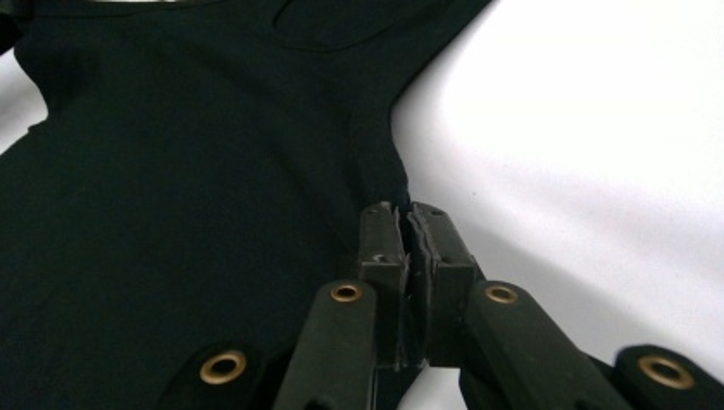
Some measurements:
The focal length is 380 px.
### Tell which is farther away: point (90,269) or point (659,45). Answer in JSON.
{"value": "point (90,269)"}

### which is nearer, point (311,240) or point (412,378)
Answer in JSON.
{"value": "point (412,378)"}

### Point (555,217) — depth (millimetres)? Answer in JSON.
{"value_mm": 152}

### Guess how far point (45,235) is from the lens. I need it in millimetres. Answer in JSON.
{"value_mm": 240}

